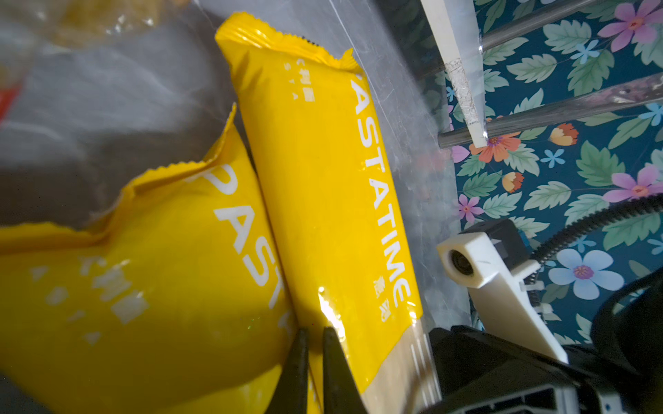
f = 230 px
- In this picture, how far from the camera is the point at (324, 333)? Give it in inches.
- 3.5 inches
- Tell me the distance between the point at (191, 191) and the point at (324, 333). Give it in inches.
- 2.6 inches
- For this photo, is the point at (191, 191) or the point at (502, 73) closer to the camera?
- The point at (191, 191)
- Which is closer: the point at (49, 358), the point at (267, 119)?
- The point at (49, 358)
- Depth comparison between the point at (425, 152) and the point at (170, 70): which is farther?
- The point at (425, 152)
